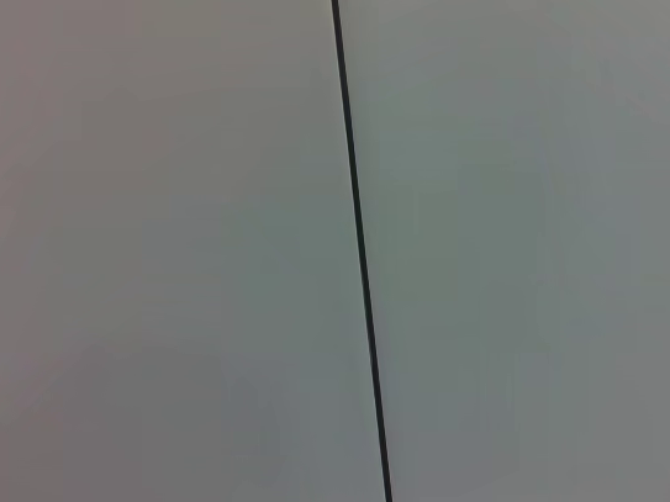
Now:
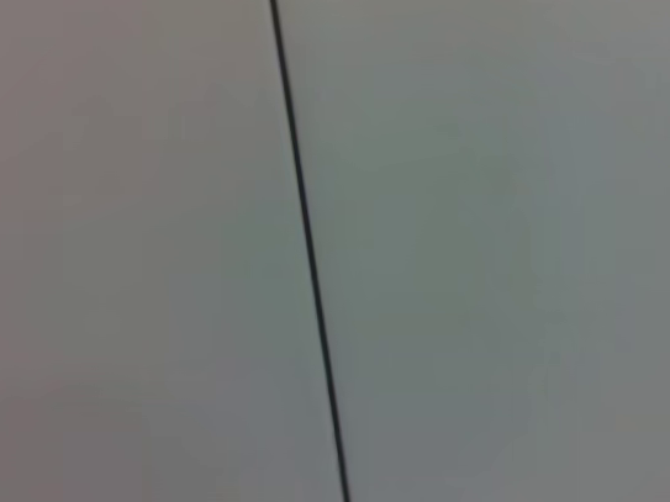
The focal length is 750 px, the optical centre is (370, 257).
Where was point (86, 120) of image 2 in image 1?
[156, 126]
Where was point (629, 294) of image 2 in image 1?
[634, 301]
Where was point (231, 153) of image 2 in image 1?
[278, 159]
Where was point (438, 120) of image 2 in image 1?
[463, 137]
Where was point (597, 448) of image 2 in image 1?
[603, 445]
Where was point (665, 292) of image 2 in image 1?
[668, 301]
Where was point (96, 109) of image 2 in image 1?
[165, 116]
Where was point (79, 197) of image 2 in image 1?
[145, 192]
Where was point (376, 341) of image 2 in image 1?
[400, 334]
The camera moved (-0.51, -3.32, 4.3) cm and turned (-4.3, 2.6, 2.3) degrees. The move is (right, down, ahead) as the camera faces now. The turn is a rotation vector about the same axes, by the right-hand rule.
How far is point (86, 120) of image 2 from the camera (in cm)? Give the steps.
Match in image 1: (156, 126)
Lens distortion: small
Without the rotation = (156, 126) rotated by (4.3, -2.6, -2.3) degrees = (109, 74)
Disparity in y = 74 − 120 = -46 px
Pixels from centre = 74 − 257 = -183 px
Depth = (focal length × move down − pixels from centre × move ahead) / disparity = (750 × (-3.32) − (-183) × 4.3) / (-46) = (-2490 − (-786.9)) / (-46) = -1703.1 / (-46) = 37.0 cm
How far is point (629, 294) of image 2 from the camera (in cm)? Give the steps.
Match in image 1: (634, 301)
Lens distortion: small
Without the rotation = (634, 301) rotated by (4.3, -2.6, -2.3) degrees = (596, 235)
Disparity in y = 235 − 294 = -59 px
Pixels from centre = 235 − 257 = -22 px
Depth = (focal length × move down − pixels from centre × move ahead) / disparity = (750 × (-3.32) − (-22) × 4.3) / (-59) = (-2490 − (-94.6)) / (-59) = -2395.4 / (-59) = 40.6 cm
